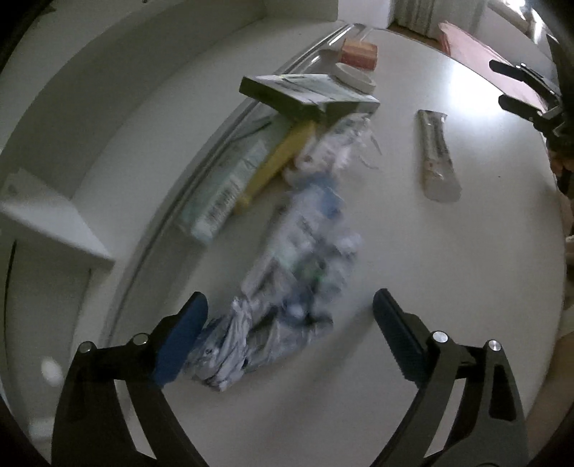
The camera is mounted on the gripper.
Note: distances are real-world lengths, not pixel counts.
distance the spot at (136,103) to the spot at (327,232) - 28.0 cm
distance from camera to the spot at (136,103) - 19.4 cm
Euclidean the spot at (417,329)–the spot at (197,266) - 13.0 cm
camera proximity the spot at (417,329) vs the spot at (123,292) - The spot at (417,329)
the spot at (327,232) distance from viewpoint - 11.6 cm
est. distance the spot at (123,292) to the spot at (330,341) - 15.1 cm
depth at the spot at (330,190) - 12.1 cm
